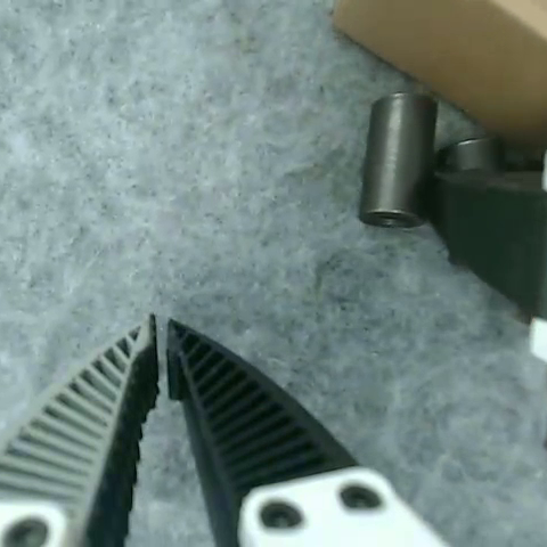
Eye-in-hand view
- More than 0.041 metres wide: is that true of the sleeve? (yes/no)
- no
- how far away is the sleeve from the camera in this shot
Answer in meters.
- ~0.14 metres
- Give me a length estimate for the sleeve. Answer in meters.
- ~0.04 metres
